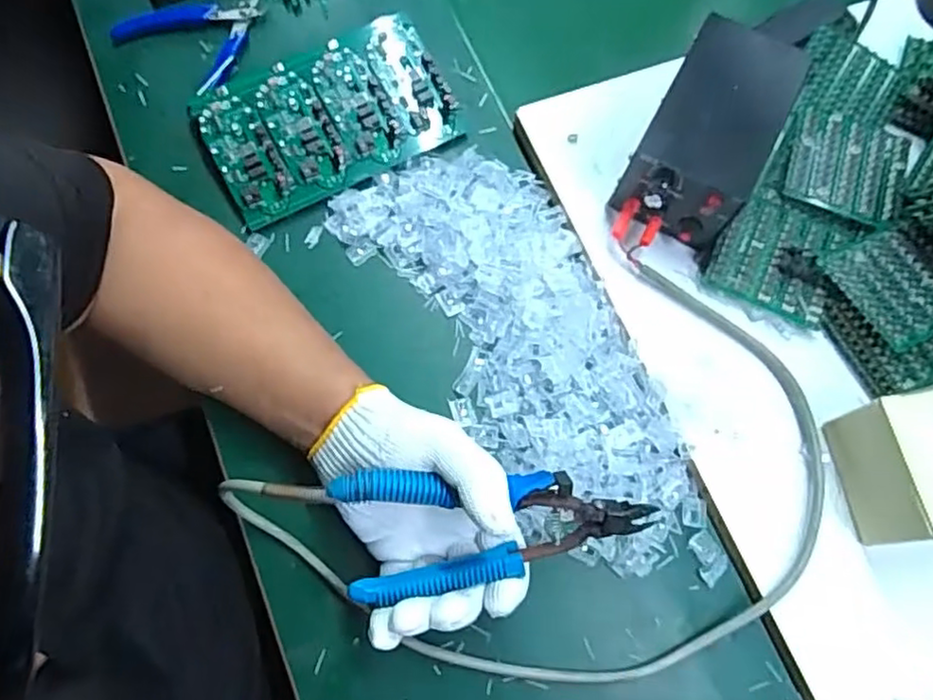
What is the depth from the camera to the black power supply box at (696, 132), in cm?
46.8
